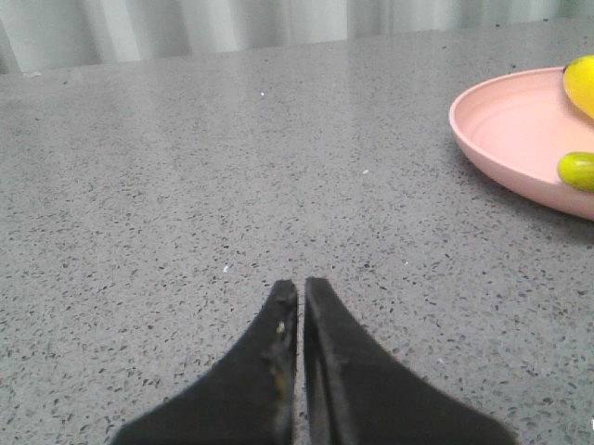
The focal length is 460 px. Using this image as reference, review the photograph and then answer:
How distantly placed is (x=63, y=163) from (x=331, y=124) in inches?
8.58

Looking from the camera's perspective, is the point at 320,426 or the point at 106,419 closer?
the point at 320,426

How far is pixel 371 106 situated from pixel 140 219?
22.9 cm

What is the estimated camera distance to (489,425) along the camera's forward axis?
5.4cm

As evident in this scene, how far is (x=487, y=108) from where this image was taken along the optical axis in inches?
13.07

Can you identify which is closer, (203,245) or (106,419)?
(106,419)

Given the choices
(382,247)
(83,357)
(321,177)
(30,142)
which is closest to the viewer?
(83,357)

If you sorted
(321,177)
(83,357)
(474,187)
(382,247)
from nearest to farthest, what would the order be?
(83,357), (382,247), (474,187), (321,177)

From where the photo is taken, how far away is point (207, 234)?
25.9cm

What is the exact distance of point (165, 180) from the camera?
322 millimetres

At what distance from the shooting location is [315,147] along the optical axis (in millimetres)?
345

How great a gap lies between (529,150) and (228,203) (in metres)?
0.195

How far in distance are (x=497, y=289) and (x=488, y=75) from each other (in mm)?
315

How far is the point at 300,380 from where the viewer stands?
4.09 inches

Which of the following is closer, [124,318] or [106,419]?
[106,419]

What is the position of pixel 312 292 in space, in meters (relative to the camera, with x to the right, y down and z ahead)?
(0.003, 0.020, 0.103)

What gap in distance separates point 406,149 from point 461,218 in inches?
3.60

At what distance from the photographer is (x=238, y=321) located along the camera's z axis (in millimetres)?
199

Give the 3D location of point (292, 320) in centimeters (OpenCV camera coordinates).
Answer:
(-0.1, 2.3, 9.0)

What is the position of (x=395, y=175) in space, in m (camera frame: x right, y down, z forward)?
(0.063, -0.018, 0.295)

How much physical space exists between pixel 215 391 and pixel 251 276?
0.160m

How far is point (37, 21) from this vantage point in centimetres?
64.6

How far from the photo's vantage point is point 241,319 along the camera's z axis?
0.655 feet
